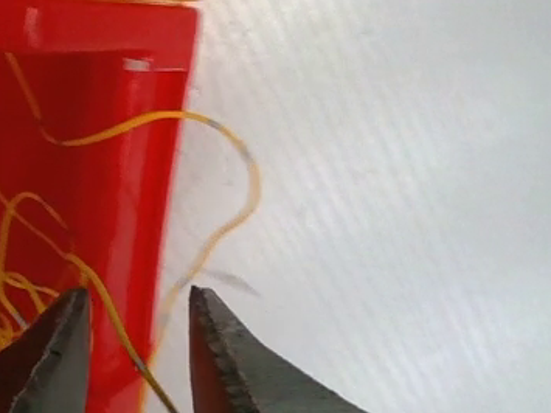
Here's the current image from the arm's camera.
What distance separates the point at (x=194, y=308) from the camera, in centimetres? -> About 13.0cm.
Camera distance of the point at (x=517, y=275), in centimetres? -> About 28.0cm.
how far the point at (x=304, y=180) from the point at (x=485, y=315)
Report lengths in centimetres. -> About 9.9cm.
Say the depth of the point at (x=304, y=180). Report lengths in centimetres. -> About 24.3cm.
